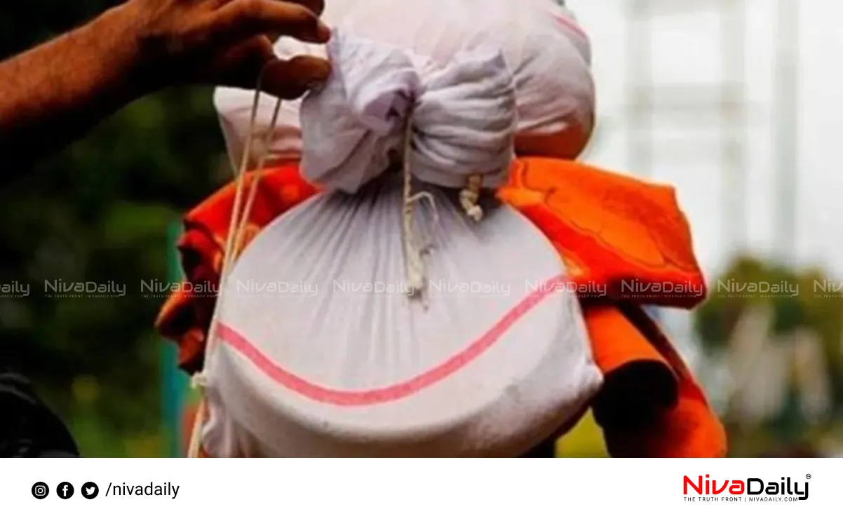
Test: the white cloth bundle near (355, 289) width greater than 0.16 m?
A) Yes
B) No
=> A) Yes
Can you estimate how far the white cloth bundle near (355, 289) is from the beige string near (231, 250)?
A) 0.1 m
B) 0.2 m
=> A) 0.1 m
